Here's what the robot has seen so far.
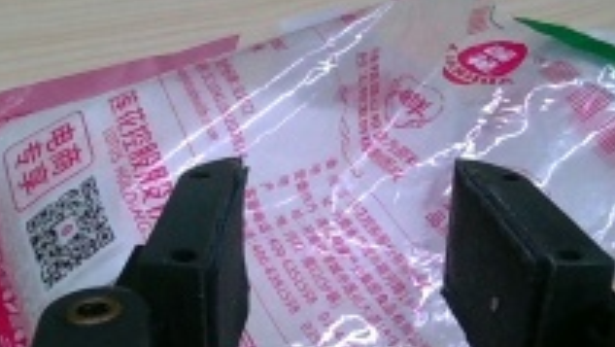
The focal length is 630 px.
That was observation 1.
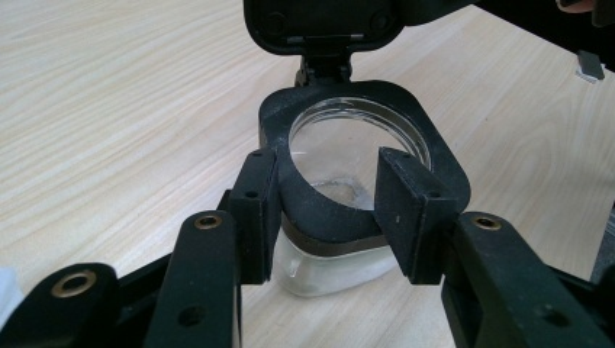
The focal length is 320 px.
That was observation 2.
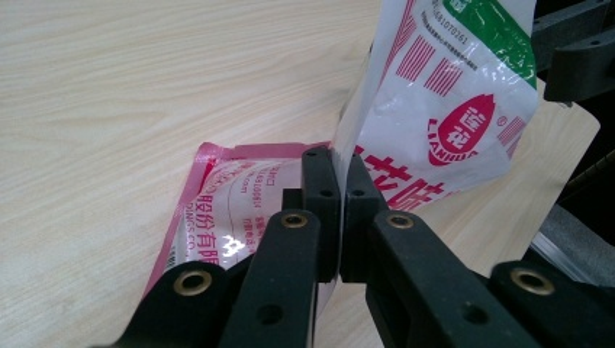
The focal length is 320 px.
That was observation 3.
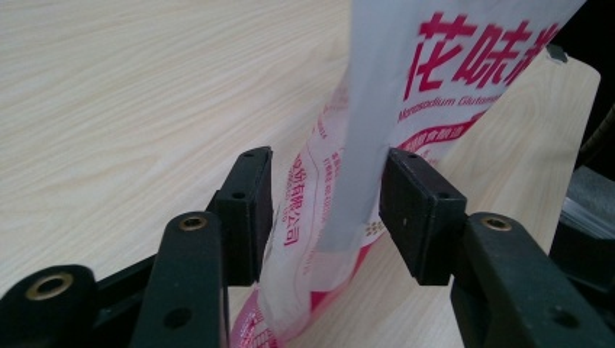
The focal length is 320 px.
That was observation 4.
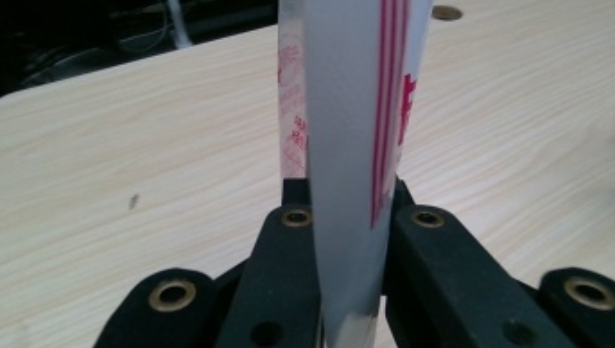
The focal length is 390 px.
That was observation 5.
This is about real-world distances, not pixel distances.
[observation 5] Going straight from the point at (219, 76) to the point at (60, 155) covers 17 centimeters.
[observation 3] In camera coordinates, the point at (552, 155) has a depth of 34 centimeters.
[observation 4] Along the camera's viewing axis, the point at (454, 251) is 8 centimeters out.
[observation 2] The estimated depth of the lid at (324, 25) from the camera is 14 centimeters.
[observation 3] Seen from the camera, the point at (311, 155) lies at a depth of 11 centimeters.
